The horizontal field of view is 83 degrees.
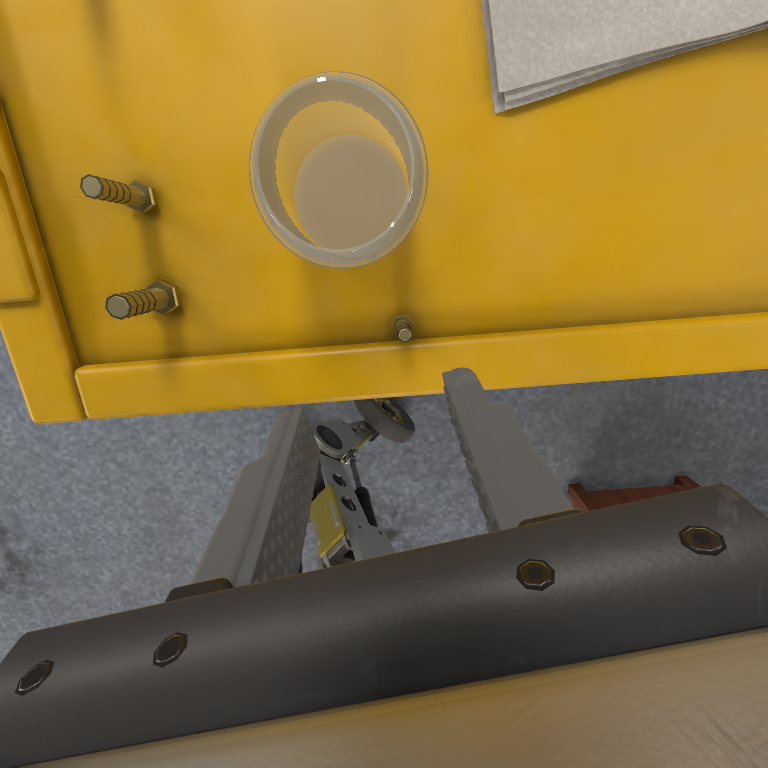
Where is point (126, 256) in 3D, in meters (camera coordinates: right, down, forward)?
(-0.151, -0.075, 0.253)

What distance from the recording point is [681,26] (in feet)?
0.708

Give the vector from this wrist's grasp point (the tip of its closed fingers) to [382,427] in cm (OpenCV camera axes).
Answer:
(-0.2, 11.0, 104.2)

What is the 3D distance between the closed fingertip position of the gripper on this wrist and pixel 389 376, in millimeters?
111

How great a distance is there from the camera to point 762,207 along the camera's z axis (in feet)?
0.810

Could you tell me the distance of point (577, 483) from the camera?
1.482 metres

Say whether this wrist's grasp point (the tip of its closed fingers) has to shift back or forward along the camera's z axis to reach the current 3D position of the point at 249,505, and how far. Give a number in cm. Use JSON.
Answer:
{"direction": "back", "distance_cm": 4.7}

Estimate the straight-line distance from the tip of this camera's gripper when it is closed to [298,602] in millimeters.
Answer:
94

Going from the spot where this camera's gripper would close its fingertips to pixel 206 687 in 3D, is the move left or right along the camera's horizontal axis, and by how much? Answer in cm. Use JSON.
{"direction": "left", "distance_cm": 2.0}

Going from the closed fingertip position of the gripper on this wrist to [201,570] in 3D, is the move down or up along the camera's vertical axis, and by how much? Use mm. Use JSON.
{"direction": "down", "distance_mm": 28}

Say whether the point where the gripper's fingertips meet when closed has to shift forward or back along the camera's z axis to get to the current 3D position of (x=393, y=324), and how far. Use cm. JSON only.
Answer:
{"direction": "forward", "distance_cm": 10.8}

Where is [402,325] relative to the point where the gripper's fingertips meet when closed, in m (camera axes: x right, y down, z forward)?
(0.012, -0.043, 0.087)

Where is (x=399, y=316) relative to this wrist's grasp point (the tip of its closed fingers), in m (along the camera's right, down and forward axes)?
(0.011, -0.051, 0.107)

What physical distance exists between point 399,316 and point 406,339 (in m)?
0.032

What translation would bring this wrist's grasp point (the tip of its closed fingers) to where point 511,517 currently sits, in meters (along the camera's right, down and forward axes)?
(0.026, 0.015, -0.071)

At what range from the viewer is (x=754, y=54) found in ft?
0.738

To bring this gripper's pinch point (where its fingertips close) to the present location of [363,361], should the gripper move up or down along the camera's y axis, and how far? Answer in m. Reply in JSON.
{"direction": "up", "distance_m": 0.024}

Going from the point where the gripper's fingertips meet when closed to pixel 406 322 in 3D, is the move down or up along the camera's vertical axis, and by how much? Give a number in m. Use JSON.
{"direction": "up", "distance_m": 0.046}
